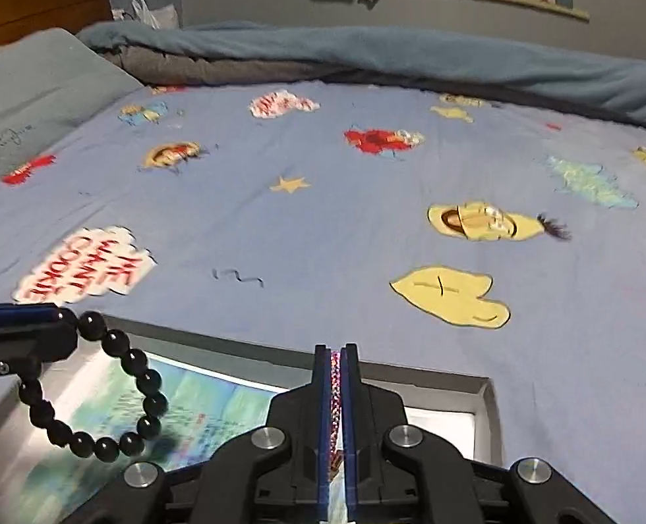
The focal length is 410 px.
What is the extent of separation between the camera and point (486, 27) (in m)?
1.717

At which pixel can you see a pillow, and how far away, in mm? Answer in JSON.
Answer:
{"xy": [0, 111], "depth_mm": 667}

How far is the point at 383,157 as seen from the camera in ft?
1.884

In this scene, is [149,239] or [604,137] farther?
[604,137]

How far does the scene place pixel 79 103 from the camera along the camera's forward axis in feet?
2.761

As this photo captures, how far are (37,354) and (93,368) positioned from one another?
0.497 feet

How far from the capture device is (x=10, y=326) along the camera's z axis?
0.424 feet

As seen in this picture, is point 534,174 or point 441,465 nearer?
point 441,465

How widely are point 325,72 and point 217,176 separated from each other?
0.591 meters

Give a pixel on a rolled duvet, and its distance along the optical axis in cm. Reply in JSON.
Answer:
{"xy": [402, 59], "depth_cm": 92.4}

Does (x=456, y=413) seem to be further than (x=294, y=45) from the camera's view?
No

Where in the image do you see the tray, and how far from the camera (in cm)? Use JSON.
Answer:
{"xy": [488, 409], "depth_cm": 20.1}

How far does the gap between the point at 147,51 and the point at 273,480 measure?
51.57 inches

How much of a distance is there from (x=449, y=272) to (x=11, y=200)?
64.5 cm

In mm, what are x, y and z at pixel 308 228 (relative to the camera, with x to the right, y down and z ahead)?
(-15, -35, 423)

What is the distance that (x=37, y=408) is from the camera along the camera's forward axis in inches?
5.69

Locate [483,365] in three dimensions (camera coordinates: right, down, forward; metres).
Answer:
(0.110, 0.072, 0.258)

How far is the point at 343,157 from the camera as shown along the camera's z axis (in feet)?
1.902

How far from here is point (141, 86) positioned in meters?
1.047

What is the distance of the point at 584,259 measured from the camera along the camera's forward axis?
1.148 feet

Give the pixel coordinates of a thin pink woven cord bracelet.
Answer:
(334, 394)
